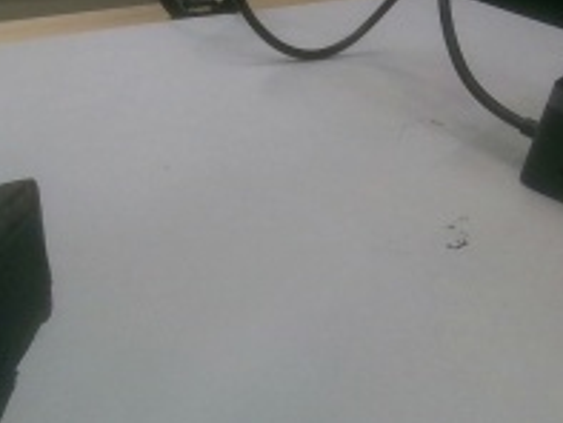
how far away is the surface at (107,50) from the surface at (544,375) Straight line: 0.320 m.
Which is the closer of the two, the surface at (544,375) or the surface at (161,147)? I'd say the surface at (544,375).
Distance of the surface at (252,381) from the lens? Maybe 0.198 m.
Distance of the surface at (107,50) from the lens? 0.402 m from the camera.
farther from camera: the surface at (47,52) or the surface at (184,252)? Looks like the surface at (47,52).
